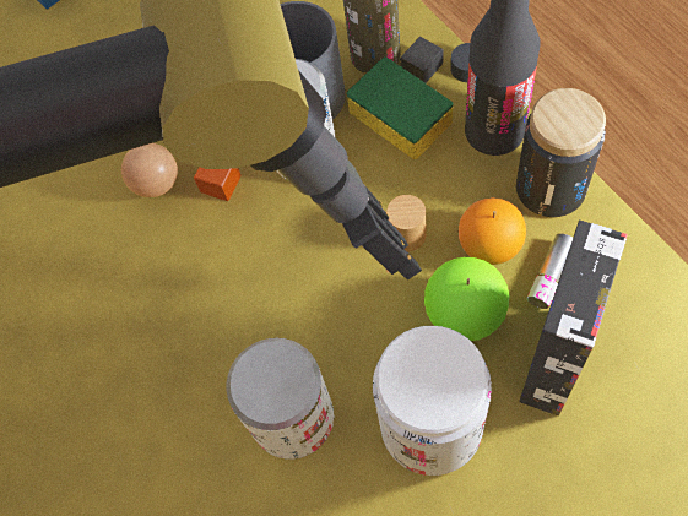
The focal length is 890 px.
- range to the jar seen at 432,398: 0.636 meters
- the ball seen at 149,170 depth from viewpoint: 0.848 meters
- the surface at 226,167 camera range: 0.558 meters
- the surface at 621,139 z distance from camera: 1.883 meters
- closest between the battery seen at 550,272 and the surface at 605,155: the battery seen at 550,272
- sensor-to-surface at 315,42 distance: 0.900 meters
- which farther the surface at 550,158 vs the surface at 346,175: the surface at 550,158
